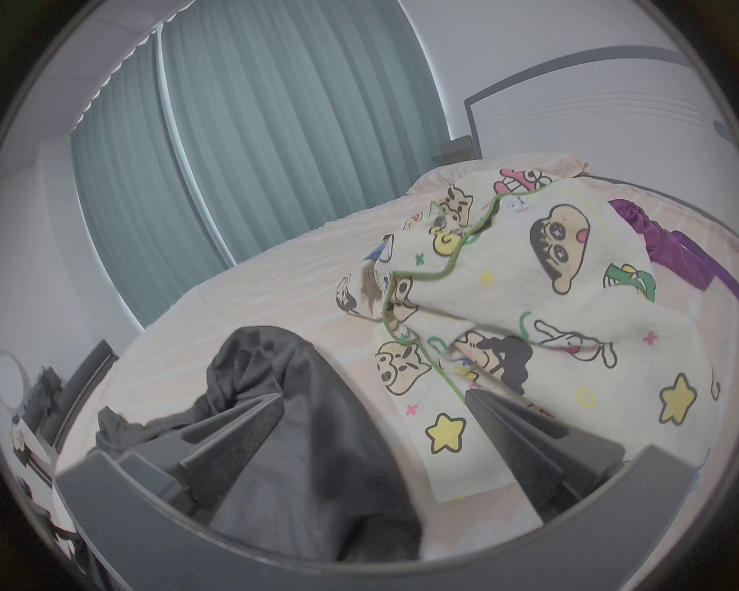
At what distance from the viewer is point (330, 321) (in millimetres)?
231

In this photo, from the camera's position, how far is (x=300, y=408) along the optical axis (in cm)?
13.3

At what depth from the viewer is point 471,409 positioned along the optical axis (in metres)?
0.09

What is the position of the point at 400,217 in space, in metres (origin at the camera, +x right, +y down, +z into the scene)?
(0.092, -0.229, 0.554)

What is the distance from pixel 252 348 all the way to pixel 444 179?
2.799 ft

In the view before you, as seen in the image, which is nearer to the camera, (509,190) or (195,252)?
(509,190)

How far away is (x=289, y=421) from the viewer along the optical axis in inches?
5.03

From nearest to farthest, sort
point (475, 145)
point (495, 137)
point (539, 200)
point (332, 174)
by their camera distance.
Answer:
point (539, 200) < point (495, 137) < point (475, 145) < point (332, 174)

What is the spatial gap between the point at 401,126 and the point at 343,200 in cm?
65.5

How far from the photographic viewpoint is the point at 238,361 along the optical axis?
187 millimetres

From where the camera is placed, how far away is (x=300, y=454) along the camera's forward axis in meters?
0.10

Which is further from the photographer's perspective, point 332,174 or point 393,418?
point 332,174

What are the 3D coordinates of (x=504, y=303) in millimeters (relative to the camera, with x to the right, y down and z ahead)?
(68, 4, 88)

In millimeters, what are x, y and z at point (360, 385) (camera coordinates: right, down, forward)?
(-6, 69, 145)

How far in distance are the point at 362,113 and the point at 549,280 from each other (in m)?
1.47

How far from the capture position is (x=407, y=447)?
96mm

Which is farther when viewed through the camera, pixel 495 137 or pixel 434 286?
pixel 495 137

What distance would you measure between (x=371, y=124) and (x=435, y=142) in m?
0.48

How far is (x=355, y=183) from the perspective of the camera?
120.8 cm

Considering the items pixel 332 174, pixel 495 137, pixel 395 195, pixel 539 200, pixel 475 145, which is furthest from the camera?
pixel 395 195

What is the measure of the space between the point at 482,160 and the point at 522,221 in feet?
3.36

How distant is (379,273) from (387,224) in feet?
1.33

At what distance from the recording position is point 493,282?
0.09 m
